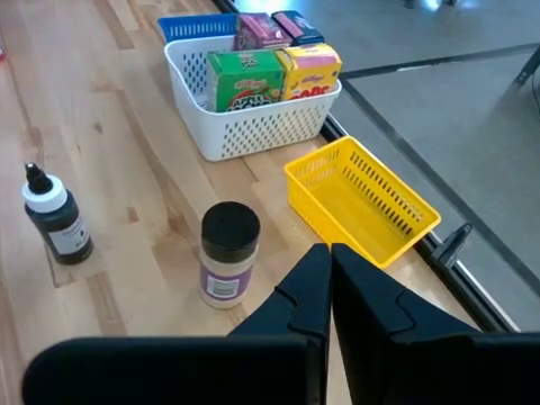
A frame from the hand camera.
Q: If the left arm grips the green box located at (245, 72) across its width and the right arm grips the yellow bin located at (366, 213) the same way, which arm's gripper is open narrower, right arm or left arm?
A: left arm
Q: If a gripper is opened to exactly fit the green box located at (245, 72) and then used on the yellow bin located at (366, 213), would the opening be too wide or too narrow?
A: too narrow
